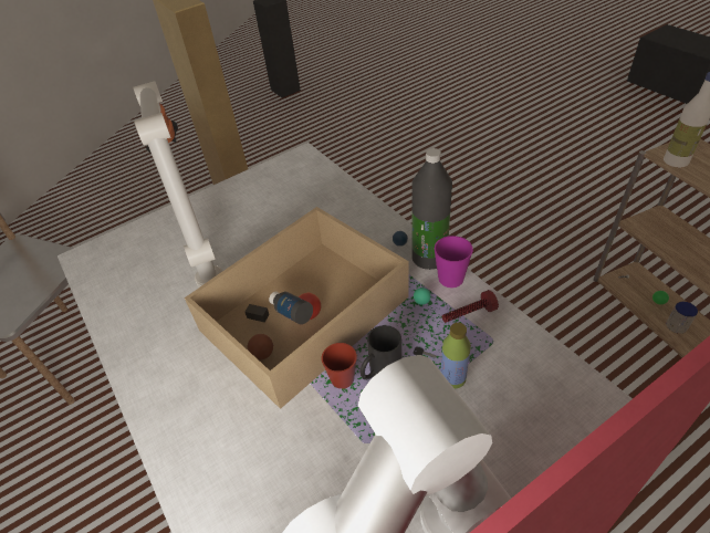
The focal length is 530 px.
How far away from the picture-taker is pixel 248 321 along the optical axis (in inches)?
48.91

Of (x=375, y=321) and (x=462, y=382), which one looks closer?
(x=462, y=382)

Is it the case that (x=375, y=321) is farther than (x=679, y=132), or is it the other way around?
(x=679, y=132)

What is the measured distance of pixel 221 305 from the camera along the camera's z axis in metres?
1.236

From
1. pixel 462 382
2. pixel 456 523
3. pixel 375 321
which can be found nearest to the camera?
pixel 456 523

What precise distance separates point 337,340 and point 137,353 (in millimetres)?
477

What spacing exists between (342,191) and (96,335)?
76.7 cm

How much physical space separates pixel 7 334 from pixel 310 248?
114.9cm

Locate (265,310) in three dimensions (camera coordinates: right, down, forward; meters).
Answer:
(-0.208, 0.102, 1.229)

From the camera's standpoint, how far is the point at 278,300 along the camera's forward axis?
1165 millimetres

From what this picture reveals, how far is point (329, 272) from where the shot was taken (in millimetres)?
1334

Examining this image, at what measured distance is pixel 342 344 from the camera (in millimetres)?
1086

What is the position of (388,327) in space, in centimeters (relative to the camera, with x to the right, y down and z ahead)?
(6.8, 12.4, 107.6)

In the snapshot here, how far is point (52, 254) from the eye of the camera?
2005 mm

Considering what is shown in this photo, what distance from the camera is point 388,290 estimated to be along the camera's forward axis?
117.4 cm

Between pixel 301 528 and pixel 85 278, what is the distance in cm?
108.4

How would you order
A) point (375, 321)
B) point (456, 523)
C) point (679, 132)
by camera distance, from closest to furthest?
1. point (456, 523)
2. point (375, 321)
3. point (679, 132)

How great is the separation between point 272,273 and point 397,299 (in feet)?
1.055

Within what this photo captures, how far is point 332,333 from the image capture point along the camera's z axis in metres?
1.085

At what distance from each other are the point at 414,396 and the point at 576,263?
2052mm

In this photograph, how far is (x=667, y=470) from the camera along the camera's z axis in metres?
1.745

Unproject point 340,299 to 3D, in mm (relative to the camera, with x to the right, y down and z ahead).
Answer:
(-36, 78, 1270)
